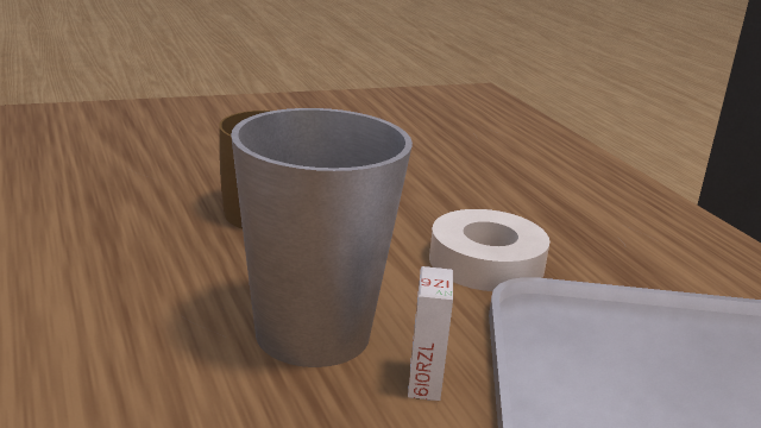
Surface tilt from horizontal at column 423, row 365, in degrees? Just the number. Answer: 90
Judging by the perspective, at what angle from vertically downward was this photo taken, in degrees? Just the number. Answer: 65
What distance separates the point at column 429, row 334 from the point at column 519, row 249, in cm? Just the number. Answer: 13
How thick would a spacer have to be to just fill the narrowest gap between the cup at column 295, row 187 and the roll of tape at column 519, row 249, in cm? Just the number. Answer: 7
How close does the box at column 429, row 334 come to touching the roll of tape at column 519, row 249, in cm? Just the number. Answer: 8
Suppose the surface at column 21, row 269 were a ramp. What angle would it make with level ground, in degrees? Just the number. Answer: 0
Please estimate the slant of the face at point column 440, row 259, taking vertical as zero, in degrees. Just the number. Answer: 0
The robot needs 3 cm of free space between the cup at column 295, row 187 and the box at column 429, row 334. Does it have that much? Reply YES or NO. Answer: NO
